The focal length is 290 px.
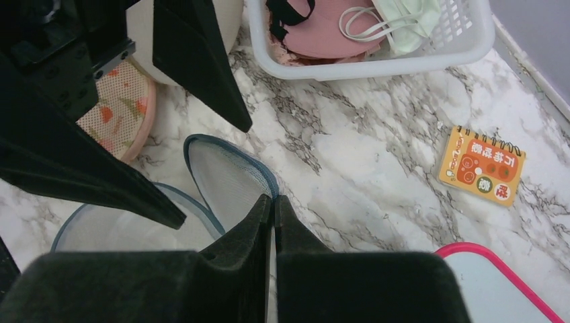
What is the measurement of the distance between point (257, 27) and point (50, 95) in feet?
0.72

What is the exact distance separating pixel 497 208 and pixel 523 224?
4.0 cm

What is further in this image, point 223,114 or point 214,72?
point 223,114

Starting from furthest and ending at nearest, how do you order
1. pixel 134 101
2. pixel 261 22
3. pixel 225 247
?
pixel 134 101 → pixel 261 22 → pixel 225 247

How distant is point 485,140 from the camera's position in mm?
391

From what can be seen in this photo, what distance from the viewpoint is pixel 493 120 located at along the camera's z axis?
0.41 metres

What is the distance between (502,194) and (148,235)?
45.2 cm

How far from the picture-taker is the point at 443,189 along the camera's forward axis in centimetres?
39.1

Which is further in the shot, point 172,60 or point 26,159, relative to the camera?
point 172,60

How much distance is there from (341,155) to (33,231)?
40.7cm

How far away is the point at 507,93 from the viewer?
41.8 centimetres

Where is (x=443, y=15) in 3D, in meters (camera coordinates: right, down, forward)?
(0.198, -0.188, 0.365)

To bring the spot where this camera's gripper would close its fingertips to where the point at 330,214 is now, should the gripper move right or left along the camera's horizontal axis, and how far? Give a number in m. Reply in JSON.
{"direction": "right", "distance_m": 0.063}

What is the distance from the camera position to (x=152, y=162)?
15.10 inches

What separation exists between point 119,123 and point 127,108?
0.02m

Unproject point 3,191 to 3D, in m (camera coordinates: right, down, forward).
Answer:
(-0.365, 0.036, 0.370)

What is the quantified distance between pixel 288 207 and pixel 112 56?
135 mm

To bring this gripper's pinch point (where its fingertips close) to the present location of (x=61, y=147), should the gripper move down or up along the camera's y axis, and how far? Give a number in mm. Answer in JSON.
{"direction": "up", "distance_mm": 24}

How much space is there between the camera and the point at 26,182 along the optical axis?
0.447ft

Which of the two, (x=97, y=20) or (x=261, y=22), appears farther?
(x=261, y=22)

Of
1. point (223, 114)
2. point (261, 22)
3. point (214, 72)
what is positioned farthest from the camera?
point (261, 22)

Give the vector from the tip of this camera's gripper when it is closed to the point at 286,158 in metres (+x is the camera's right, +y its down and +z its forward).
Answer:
(0.005, -0.025, 0.241)

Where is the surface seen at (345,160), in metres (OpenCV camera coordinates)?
(0.078, -0.004, 0.393)

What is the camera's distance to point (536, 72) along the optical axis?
42.6 cm

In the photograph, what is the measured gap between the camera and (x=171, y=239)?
0.34 metres

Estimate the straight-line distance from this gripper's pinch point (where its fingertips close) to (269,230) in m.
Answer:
0.05

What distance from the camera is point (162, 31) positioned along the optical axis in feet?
0.52
